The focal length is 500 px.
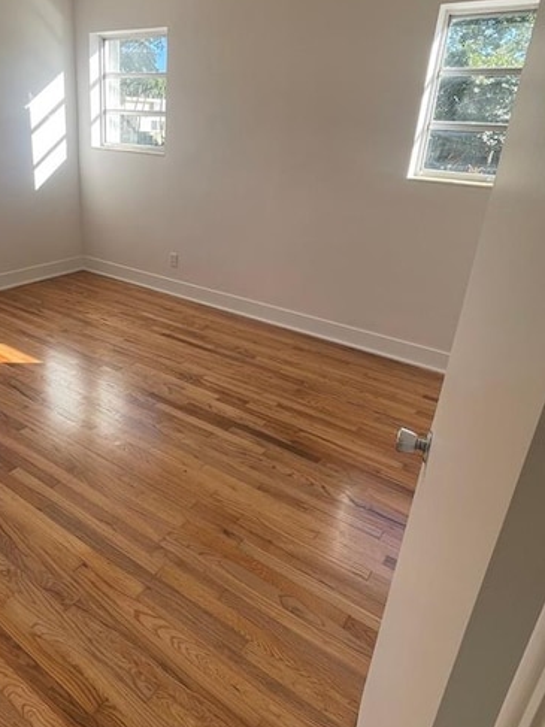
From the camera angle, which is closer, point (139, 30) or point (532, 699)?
point (532, 699)

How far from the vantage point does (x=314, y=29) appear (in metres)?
3.24

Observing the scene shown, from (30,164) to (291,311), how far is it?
8.82 ft

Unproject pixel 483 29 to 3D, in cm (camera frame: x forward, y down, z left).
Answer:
(297, -192, -117)

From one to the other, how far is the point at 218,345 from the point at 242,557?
1919 millimetres

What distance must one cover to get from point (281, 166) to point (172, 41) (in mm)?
1378

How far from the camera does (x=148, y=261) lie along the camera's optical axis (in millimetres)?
4551

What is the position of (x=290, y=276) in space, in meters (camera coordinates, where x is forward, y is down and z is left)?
(3.91, -0.68, -0.10)

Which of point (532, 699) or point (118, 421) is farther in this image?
point (118, 421)

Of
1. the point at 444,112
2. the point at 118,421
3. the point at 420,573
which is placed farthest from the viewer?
the point at 444,112

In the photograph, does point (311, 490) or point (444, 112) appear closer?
point (311, 490)

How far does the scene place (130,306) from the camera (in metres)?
4.13

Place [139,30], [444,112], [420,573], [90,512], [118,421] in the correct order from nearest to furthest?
1. [420,573]
2. [90,512]
3. [118,421]
4. [444,112]
5. [139,30]

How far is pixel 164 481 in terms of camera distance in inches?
88.4

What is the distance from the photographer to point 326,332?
3913 mm

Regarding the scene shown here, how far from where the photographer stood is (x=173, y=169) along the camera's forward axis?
4.11m

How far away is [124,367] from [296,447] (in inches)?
49.6

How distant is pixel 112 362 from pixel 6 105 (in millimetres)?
2521

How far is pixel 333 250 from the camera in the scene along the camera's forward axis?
370cm

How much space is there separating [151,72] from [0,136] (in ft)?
4.57

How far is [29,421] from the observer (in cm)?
249

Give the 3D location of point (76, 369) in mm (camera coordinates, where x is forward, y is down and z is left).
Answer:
(3059, 33, 1268)

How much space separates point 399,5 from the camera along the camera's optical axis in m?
3.00
